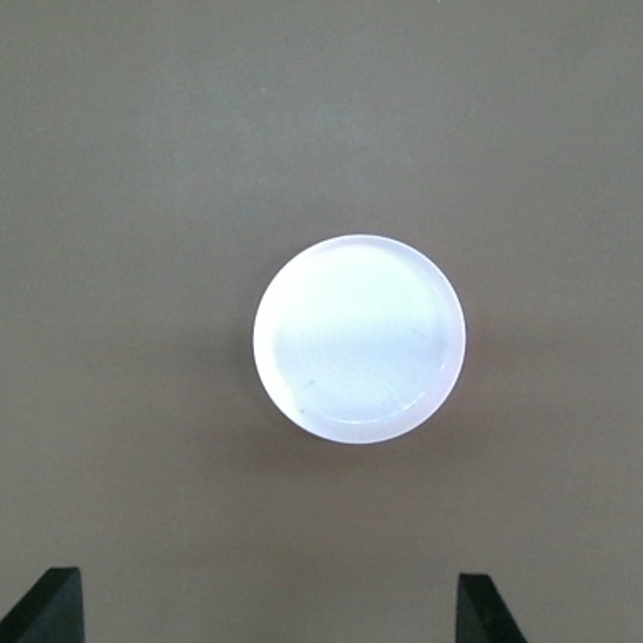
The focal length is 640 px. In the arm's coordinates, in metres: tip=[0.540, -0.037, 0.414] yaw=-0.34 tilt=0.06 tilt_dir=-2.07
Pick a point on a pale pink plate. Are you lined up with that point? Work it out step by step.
Pale pink plate: at (358, 340)
Spot straight below the gripper: (304, 343)
Gap right in the picture ≈ 0.048 m
Gap up in the picture ≈ 0.002 m
Picture right, in the arm's axes = (cos(yaw), sin(yaw)) = (cos(-0.34), sin(-0.34)) = (0.943, -0.333)
Picture up, in the arm's axes = (-sin(yaw), cos(yaw)) = (0.333, 0.943)
Move = gap right × picture right + gap up × picture up = 0.048 × (0.943, -0.333) + 0.002 × (0.333, 0.943) = (0.046, -0.014) m
Target = tip + move = (0.540, -0.037) + (0.046, -0.014) = (0.586, -0.051) m
Distance to move = √(0.046² + (-0.014)²) = 0.048 m
Lined up (within 0.02 m)? 0.048 ≥ 0.02, so no
